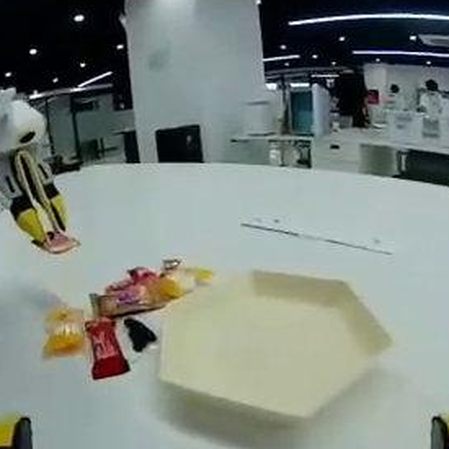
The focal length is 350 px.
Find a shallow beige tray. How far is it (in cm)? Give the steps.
Pixel: (268, 343)
Edges: (164, 331), (375, 358)
Size in the image = √((375 - 164)² + (358 - 331)²) = 213 px
Actual size ≈ 19.7 cm
Depth = focal length × actual size / size in the image = 350 × 19.7 / 213 = 32.4 cm
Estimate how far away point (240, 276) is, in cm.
39.9
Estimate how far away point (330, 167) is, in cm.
236.4
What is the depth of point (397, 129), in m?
2.050
